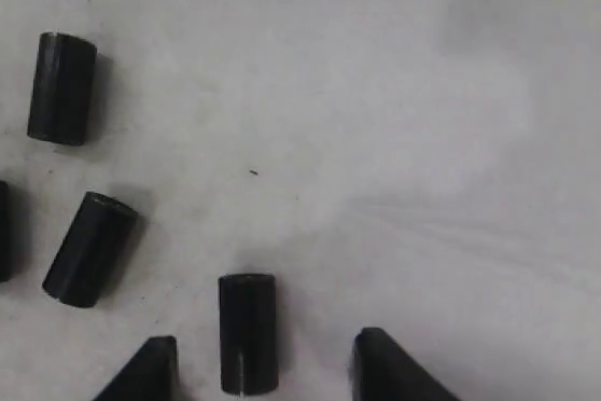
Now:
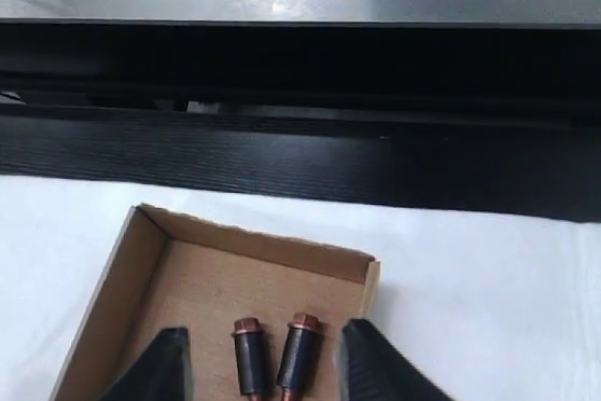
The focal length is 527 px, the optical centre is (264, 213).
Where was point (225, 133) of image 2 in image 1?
out of view
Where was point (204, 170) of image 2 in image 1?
out of view
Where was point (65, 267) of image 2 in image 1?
out of view
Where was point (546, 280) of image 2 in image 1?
out of view
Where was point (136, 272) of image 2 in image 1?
out of view
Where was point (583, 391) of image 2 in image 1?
out of view
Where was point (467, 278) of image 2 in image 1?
out of view
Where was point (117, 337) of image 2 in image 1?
out of view
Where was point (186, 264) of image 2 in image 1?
out of view
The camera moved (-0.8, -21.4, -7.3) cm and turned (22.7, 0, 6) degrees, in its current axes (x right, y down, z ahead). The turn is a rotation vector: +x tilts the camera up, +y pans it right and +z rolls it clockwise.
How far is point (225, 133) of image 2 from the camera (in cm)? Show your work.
Match in image 1: out of view, so can't triangulate
Depth ≈ 38.0 cm
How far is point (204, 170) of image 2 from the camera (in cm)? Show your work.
Match in image 1: out of view, so can't triangulate
Depth ≈ 37.1 cm
